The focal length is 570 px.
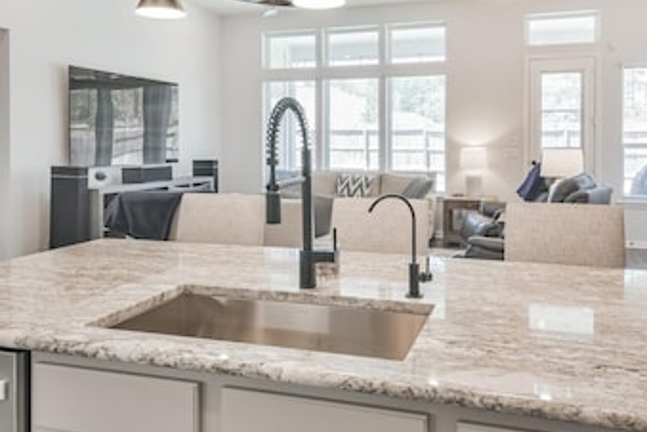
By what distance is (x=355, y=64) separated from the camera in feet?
25.2

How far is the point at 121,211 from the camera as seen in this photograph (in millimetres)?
4611

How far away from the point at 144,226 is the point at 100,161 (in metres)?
1.81

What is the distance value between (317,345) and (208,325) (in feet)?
1.13

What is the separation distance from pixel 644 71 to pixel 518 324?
6.36 m

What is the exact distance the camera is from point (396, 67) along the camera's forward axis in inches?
293

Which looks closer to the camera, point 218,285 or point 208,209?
point 218,285

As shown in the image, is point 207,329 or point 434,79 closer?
point 207,329

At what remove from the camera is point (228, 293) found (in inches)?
67.2

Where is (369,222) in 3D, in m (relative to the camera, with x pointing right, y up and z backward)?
(0.20, -0.02, -2.43)

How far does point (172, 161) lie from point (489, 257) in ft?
14.3

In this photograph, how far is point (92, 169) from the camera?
5.43 meters

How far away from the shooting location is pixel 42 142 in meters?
5.33

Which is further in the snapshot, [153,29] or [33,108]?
[153,29]

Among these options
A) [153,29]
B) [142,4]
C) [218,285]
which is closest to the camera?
[218,285]

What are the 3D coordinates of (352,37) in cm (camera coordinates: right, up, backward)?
(40, 250, -769)

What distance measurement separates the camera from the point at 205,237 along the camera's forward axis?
2.59 metres

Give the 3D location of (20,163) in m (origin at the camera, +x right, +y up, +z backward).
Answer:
(-2.65, 0.48, -5.11)

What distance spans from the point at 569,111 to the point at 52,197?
18.9ft

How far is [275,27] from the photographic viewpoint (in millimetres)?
7888

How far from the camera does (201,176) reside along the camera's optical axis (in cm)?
739

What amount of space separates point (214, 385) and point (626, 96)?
678 cm

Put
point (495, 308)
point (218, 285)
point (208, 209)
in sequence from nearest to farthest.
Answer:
point (495, 308) → point (218, 285) → point (208, 209)
